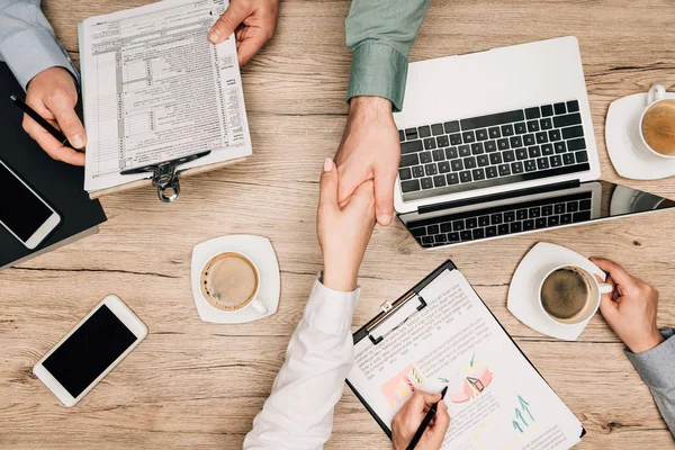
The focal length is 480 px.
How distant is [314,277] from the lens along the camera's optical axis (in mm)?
1021

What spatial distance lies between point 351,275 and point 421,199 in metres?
0.21

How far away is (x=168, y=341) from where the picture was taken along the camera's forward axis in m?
1.03

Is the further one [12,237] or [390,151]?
[12,237]

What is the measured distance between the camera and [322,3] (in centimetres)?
104

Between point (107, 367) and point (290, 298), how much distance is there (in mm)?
418

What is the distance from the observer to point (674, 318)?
1.02 metres

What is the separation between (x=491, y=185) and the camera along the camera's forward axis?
37.4 inches

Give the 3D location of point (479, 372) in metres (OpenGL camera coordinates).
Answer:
(0.30, -0.31, -0.99)

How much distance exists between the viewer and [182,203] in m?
1.04

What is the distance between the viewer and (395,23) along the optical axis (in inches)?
35.3

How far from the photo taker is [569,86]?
0.97m

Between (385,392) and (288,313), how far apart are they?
0.86ft

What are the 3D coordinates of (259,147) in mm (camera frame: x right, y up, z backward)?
(-169, 167, -1035)

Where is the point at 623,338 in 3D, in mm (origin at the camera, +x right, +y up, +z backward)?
(587, -232, -980)

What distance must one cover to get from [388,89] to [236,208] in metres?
0.40

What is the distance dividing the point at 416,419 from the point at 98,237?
771 mm

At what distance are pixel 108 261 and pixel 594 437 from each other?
1101 millimetres

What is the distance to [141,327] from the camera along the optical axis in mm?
1021
